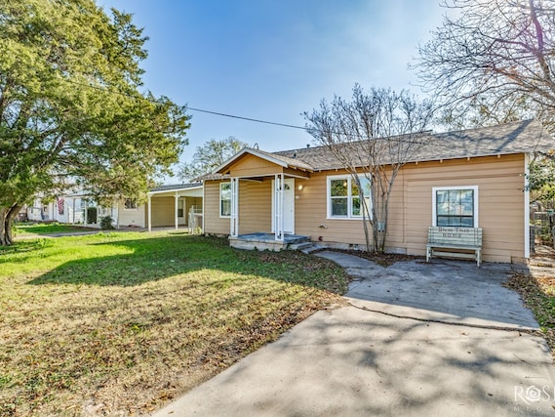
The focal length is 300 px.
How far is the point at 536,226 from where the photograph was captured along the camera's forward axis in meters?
11.4

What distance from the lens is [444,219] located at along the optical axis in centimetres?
874

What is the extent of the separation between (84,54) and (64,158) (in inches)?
140

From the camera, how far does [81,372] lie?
2.69m

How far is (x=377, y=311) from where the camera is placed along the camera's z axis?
4.40m

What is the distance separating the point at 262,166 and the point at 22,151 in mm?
7318

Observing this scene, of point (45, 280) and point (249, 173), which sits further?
point (249, 173)

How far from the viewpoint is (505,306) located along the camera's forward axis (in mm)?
4580

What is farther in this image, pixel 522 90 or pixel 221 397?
pixel 522 90

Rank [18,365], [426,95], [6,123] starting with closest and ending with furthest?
[18,365] < [426,95] < [6,123]

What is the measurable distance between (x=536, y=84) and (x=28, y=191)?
12.7m

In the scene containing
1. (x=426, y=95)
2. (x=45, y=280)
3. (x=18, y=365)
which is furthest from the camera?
(x=426, y=95)

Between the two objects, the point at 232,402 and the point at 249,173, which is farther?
the point at 249,173

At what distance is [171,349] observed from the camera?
3.18 meters

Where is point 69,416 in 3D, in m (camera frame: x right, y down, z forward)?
(-1.49, 1.49, 2.10)

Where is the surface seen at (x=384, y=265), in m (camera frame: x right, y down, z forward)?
(2.71, 1.43, 7.73)

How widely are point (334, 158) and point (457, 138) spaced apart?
383 cm

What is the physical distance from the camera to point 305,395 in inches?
94.5

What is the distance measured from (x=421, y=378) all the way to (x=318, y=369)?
88 cm

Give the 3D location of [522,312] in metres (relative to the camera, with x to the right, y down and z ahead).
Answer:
(3.40, 1.44, 4.33)

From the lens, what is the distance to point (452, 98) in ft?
22.9

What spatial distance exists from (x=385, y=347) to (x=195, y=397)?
2.01m

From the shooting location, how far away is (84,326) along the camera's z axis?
3.76m
